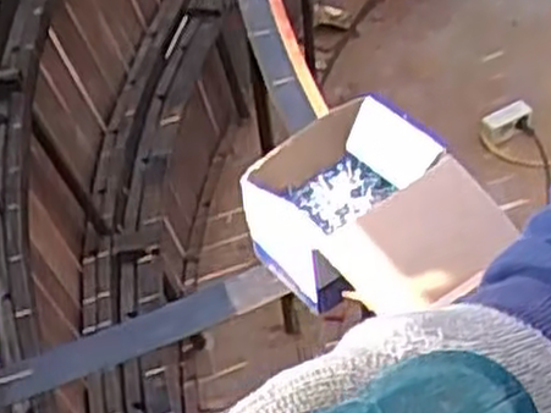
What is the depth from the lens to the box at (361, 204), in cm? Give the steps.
Opposite edges: (293, 134), (446, 303)
Actual span parallel to the image plane ≈ 15.8 cm
Apparent span = √((446 − 293)² + (303 − 134)²) = 228 px
Focal length ≈ 960 px
Depth = focal length × actual span / apparent span = 960 × 15.8 / 228 = 66.5 cm
